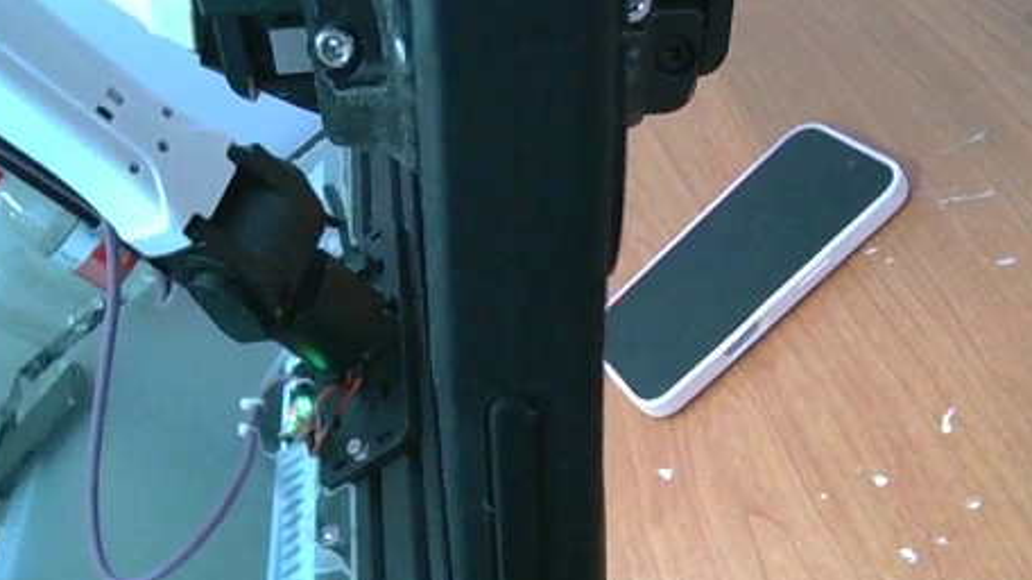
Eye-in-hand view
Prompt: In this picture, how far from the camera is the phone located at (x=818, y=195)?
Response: Approximately 39.0 centimeters

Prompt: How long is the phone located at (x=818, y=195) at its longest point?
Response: Approximately 15.1 centimeters

